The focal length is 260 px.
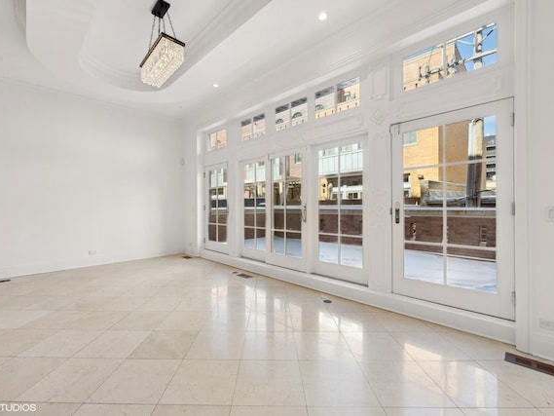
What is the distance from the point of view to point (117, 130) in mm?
5584

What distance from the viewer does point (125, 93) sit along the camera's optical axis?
480cm

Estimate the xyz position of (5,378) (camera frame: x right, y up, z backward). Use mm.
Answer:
(-1941, -1216, -1791)

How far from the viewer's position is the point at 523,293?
7.40 feet

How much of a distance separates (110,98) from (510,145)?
250 inches

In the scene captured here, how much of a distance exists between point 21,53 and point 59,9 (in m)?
1.78

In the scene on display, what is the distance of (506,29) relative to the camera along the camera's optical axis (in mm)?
2434

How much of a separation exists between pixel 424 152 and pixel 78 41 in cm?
441

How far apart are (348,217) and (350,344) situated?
5.59 feet

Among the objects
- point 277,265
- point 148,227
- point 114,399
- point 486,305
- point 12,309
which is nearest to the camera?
point 114,399

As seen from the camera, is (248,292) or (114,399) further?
(248,292)

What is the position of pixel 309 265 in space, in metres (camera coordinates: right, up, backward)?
(0.48, -0.87, -3.99)

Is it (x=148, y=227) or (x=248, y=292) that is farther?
(x=148, y=227)

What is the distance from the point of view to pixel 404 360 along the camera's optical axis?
210 centimetres

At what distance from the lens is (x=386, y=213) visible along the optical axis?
10.3ft

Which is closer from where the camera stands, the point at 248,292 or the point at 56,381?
the point at 56,381

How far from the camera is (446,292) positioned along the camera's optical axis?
9.10 ft

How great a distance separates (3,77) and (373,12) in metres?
5.89

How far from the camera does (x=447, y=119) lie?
2766 millimetres

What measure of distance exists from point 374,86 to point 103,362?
12.8ft

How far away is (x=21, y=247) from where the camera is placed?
4.47 meters

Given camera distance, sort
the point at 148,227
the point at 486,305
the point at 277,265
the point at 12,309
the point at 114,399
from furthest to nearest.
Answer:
the point at 148,227 → the point at 277,265 → the point at 12,309 → the point at 486,305 → the point at 114,399

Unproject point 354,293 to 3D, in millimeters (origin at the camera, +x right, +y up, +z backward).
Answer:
(988, -1093, -3367)
